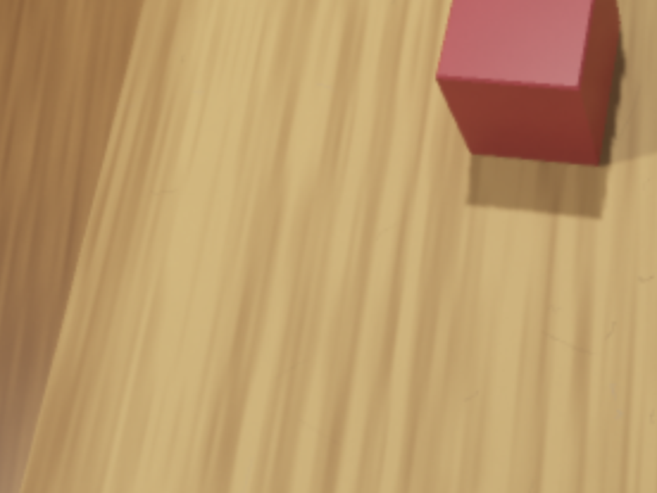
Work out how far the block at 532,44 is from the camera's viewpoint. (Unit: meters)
about 0.288 m
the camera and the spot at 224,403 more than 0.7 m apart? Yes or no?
no
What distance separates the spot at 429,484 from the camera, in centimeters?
about 30.7 cm
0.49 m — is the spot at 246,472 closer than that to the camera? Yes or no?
yes
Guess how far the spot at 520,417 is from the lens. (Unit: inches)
about 12.0 in
